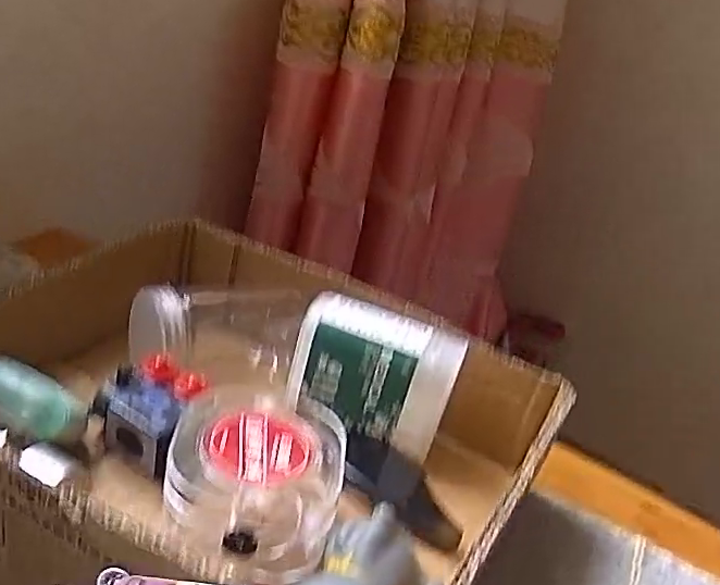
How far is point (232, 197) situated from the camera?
2.884 feet

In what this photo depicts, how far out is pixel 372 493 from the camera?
0.388m

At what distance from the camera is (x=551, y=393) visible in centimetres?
43.8

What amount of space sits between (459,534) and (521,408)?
0.317 feet

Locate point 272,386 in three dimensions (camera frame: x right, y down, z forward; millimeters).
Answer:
(-51, 54, 466)

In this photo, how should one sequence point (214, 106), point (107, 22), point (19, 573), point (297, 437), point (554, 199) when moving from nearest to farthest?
point (19, 573)
point (297, 437)
point (107, 22)
point (214, 106)
point (554, 199)

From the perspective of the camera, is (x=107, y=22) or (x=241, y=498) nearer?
(x=241, y=498)

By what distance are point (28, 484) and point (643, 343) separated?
4.212ft

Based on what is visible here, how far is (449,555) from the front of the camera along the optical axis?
376mm

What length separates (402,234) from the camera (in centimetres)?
87.9

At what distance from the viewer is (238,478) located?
0.319 metres

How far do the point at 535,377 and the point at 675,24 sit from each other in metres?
1.009

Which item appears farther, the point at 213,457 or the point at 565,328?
the point at 565,328

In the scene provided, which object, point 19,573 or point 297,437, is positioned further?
point 297,437

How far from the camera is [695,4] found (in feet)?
3.884

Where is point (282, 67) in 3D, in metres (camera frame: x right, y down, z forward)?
(-0.065, -0.215, 0.754)

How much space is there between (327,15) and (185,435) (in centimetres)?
50.0

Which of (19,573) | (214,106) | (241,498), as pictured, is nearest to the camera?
(19,573)

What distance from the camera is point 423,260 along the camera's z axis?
0.997 meters

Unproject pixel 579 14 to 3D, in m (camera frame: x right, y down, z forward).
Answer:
(0.377, -0.468, 1.266)

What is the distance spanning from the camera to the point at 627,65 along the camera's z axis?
1.261 m

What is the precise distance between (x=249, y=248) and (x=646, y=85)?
99.7cm

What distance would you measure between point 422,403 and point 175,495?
0.144m
